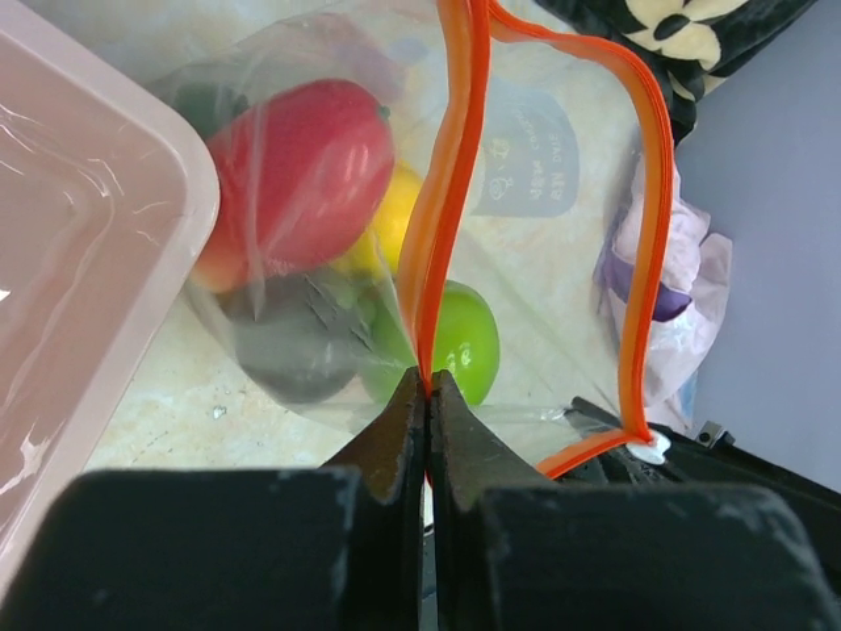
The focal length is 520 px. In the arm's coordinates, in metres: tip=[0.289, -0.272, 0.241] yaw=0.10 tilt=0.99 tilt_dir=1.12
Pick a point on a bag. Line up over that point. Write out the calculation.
Bag: at (339, 279)
Going straight down, the gripper lands at: (289, 345)
Offset right in the picture ≈ 0.019 m
Offset up in the picture ≈ 0.030 m
Picture right, in the arm's axes = (cos(yaw), sin(yaw)) = (cos(0.10), sin(0.10)) = (0.995, 0.100)
Picture up, in the arm's axes = (-sin(yaw), cos(yaw)) = (-0.100, 0.995)
Move = offset right × picture right + offset up × picture up = 0.019 × (0.995, 0.100) + 0.030 × (-0.100, 0.995) = (0.016, 0.032) m
Target = tip + move = (0.289, -0.272) + (0.016, 0.032) = (0.305, -0.240) m
Length of the move = √(0.016² + 0.032²) = 0.036 m
Lined up before the move (within 0.02 m)? 0.036 ≥ 0.02, so no
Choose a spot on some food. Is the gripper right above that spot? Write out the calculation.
Food: at (305, 161)
Going straight down, the gripper lands at: (289, 345)
Offset right in the picture ≈ -0.007 m (as if seen from straight overhead; perspective puts the point's pixel right of the landing spot)
Offset up in the picture ≈ 0.075 m
Picture right, in the arm's axes = (cos(yaw), sin(yaw)) = (cos(0.10), sin(0.10)) = (0.995, 0.100)
Picture up, in the arm's axes = (-sin(yaw), cos(yaw)) = (-0.100, 0.995)
Move = offset right × picture right + offset up × picture up = -0.007 × (0.995, 0.100) + 0.075 × (-0.100, 0.995) = (-0.014, 0.074) m
Target = tip + move = (0.289, -0.272) + (-0.014, 0.074) = (0.275, -0.198) m
Length of the move = √((-0.014)² + 0.074²) = 0.075 m
Lined up (within 0.02 m)? 0.075 ≥ 0.02, so no
